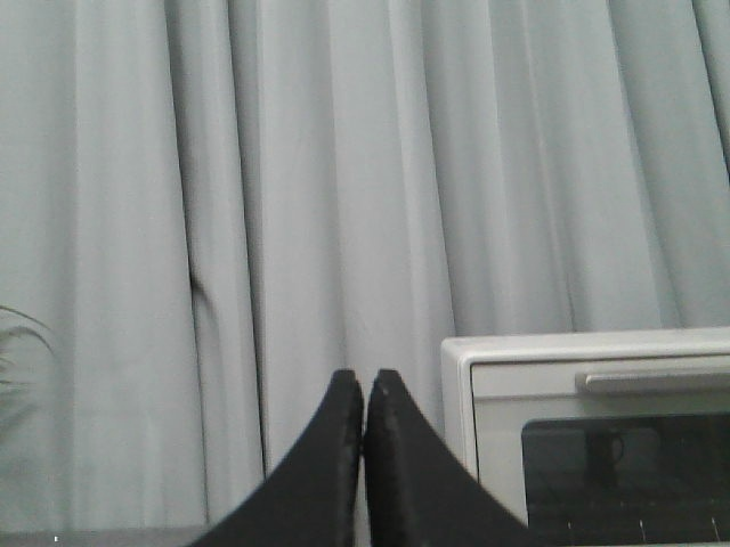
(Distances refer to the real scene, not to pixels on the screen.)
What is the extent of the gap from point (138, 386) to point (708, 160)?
0.778 m

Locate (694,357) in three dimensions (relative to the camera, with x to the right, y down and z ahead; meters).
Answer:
(0.235, 0.077, 0.407)

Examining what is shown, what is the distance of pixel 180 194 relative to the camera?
72.7 centimetres

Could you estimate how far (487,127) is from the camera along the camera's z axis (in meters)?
0.739

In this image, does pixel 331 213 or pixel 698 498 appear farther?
pixel 331 213

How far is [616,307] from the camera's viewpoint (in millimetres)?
704

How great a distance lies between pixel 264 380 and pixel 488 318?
29.7 cm

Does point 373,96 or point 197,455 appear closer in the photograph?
point 197,455

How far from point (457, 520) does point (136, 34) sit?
79.4 cm

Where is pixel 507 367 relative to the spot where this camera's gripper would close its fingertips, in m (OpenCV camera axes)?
(0.105, 0.054, 0.301)

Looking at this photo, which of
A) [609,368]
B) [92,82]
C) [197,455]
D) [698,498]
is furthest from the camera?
[92,82]

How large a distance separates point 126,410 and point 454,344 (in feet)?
1.385

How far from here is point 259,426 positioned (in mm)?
696

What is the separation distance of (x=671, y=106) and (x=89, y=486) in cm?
87.8

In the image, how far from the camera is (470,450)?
41.8cm

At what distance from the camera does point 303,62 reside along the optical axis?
74.5cm

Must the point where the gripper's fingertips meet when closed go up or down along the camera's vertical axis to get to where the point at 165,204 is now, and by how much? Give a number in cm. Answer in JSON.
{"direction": "up", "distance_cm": 9.1}

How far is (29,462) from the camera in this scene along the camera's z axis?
2.257 ft

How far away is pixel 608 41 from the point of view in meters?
0.727

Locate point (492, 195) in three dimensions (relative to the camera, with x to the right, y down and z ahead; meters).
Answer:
(0.165, -0.072, 0.734)

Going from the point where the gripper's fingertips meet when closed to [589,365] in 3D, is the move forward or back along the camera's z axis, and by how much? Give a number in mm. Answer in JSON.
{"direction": "forward", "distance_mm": 297}

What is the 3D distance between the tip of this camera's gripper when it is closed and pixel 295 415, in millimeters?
599

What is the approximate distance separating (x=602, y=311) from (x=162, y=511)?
589mm

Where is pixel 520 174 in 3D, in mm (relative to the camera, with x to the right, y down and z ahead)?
(204, -100, 741)

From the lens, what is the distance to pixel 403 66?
2.411ft

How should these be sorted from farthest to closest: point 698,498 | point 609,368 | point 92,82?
point 92,82, point 698,498, point 609,368

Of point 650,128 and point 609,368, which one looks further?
point 650,128
